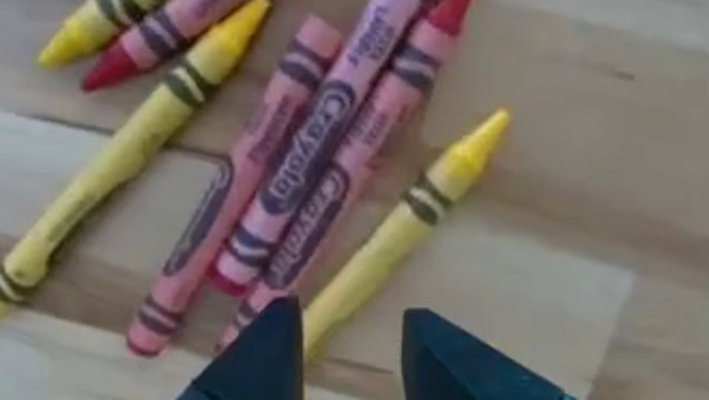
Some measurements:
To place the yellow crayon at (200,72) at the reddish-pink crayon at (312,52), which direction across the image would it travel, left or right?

right

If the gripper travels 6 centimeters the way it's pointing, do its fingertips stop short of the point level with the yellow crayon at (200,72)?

no

